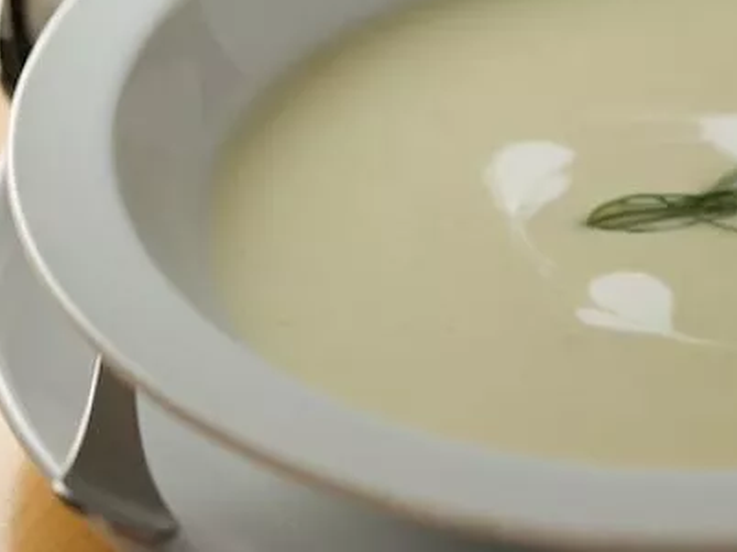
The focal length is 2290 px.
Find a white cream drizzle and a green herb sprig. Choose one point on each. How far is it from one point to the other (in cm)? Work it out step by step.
White cream drizzle: at (633, 307), depth: about 39.7 cm
Green herb sprig: at (728, 198), depth: about 42.1 cm
Gap across the image: about 2.6 cm
Depth gap = 42.1 - 39.7 = 2.4 cm
Total distance = sqrt(gap across the image^2 + depth gap^2) = sqrt(2.6^2 + 2.4^2) = 3.5 cm
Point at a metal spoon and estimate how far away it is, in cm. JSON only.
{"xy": [10, 44], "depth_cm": 47.7}
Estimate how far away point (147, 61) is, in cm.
42.6
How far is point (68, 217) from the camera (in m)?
0.373
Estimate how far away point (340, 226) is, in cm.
42.1
